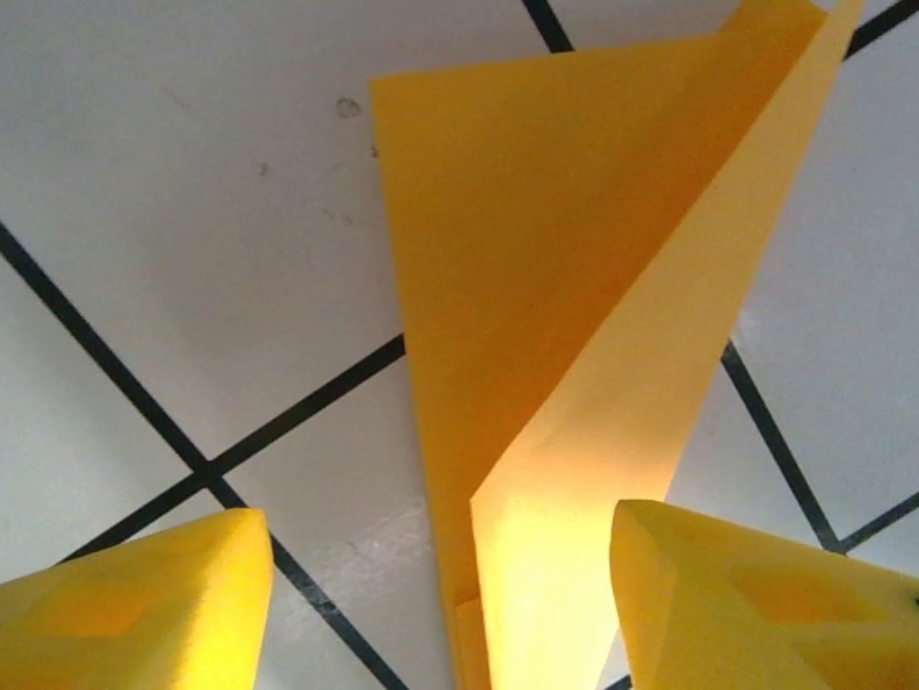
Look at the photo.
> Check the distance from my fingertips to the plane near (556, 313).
roughly 5.1 cm
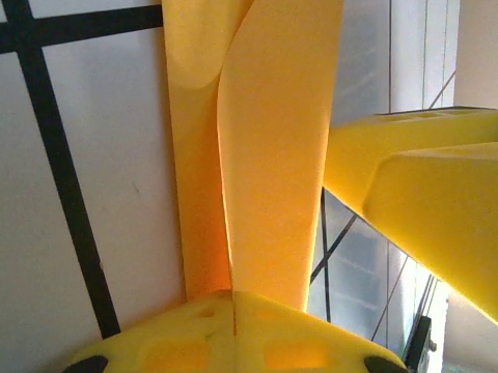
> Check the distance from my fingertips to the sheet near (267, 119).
roughly 4.5 cm
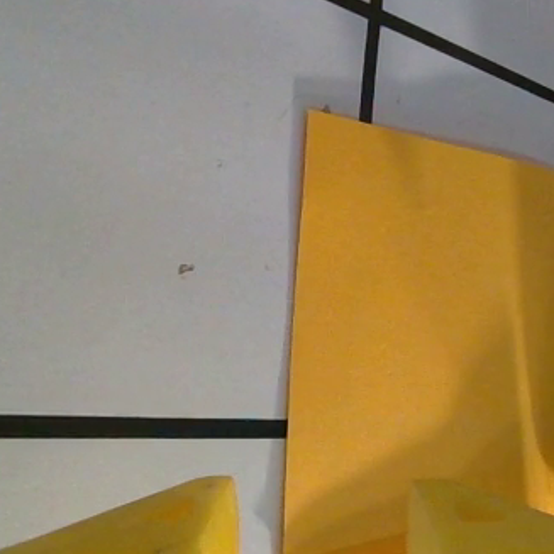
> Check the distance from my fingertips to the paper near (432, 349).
roughly 8.4 cm
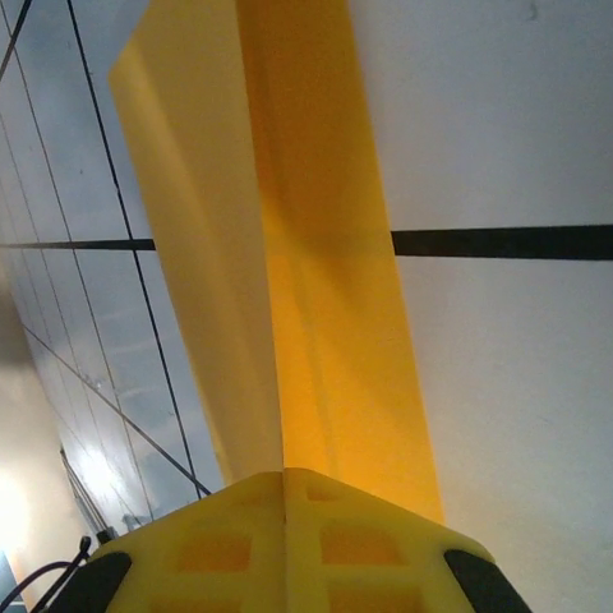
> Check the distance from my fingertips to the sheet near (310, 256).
roughly 4.5 cm
